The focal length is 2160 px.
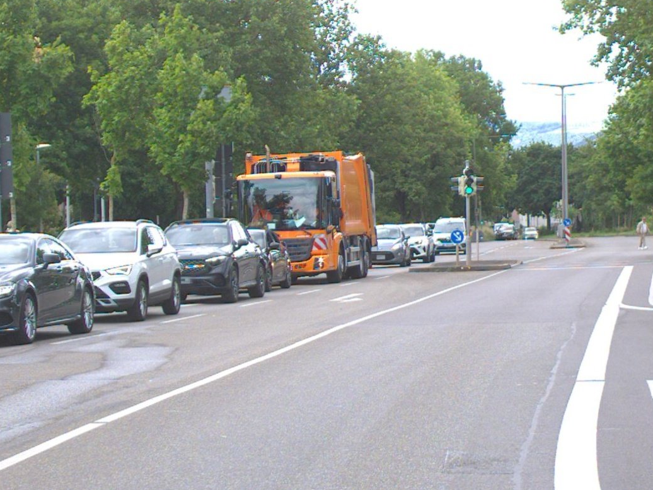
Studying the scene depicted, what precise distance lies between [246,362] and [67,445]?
7.77 metres

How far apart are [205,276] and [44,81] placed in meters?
7.63

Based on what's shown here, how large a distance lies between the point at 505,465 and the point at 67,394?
5.91m

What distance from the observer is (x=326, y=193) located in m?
54.8

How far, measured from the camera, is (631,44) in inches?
2907

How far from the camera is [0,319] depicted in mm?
26452

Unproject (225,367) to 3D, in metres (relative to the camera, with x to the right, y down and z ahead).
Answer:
(-0.96, 1.16, 20.66)

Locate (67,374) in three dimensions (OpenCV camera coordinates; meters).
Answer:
(-2.41, 1.20, 20.10)

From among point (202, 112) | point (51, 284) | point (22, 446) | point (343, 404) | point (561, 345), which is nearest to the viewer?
point (22, 446)

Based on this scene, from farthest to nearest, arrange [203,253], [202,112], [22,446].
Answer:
[202,112] > [203,253] > [22,446]

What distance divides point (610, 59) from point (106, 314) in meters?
47.5

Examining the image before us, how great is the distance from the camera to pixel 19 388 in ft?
60.5

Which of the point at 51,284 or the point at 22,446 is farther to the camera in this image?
the point at 51,284

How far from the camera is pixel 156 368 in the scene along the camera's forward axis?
2072cm

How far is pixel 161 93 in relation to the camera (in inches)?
2148

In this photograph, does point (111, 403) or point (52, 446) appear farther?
point (111, 403)

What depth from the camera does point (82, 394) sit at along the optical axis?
1755cm

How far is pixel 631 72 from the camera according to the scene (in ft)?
244

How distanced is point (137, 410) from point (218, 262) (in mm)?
25113

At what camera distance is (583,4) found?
73.5 m

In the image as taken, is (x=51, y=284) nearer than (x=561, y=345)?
No

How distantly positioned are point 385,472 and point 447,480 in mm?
468

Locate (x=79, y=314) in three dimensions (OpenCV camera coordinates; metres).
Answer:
(-3.25, 0.91, 28.54)
